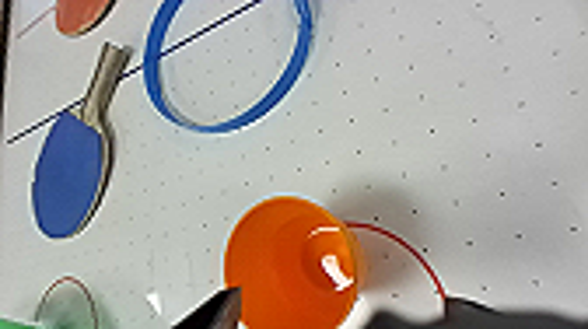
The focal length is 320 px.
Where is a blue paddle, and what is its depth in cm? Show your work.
Pixel: (75, 162)
Edges: (50, 236), (113, 46)
Size in pixels = √((113 − 50)² + (236 − 46)²) = 200 px
Physical size ≈ 25.0 cm
Distance from the camera = focal length × physical size ÷ size in pixels = 320 × 25.0 ÷ 200 = 40.0 cm
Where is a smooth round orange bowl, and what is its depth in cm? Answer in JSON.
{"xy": [295, 267], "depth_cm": 23.5}
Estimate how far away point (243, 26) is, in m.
0.315
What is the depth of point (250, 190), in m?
0.278
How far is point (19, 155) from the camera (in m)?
0.495
